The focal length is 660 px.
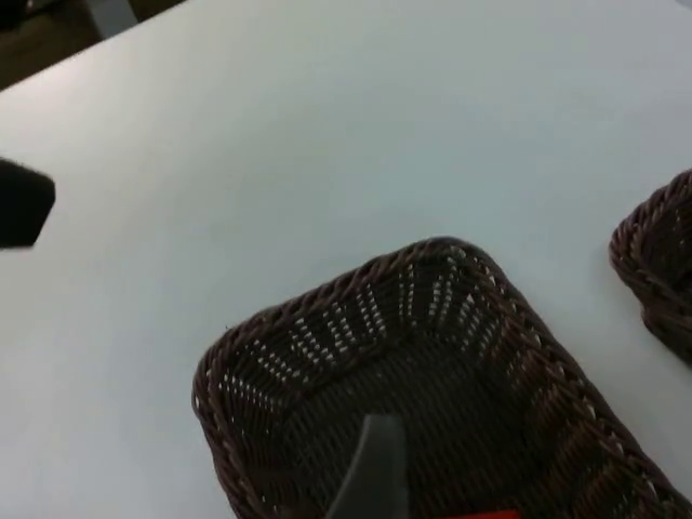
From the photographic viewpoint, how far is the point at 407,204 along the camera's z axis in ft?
1.644

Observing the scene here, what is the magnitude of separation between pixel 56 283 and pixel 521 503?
1.169ft

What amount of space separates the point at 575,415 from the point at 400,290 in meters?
0.123

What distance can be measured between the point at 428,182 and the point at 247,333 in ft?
0.682

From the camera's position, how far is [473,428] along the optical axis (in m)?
0.390

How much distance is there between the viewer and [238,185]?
52.8cm

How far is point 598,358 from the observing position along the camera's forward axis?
1.378 feet

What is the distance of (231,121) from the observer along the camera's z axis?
56.8cm

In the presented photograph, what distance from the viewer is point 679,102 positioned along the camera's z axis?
53.2 centimetres

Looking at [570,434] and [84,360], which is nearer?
[570,434]

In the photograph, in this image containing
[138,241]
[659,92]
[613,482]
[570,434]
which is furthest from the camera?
[659,92]

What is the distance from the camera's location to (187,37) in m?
0.637

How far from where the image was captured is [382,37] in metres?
0.609

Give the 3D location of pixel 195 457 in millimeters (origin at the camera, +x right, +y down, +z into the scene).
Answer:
(-92, 111, 410)

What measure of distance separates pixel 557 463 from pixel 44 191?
30.5 centimetres

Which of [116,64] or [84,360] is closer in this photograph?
[84,360]

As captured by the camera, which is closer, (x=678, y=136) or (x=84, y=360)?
(x=84, y=360)

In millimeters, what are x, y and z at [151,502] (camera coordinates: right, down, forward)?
(-115, 134, 398)

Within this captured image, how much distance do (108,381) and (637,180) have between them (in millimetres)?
404

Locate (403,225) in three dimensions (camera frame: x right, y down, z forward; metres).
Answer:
(0.044, -0.039, 0.491)

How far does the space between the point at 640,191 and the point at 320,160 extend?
243mm

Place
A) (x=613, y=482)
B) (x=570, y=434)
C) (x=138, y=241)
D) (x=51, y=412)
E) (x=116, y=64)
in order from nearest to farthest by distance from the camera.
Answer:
1. (x=613, y=482)
2. (x=570, y=434)
3. (x=51, y=412)
4. (x=138, y=241)
5. (x=116, y=64)

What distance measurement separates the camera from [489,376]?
1.326 ft
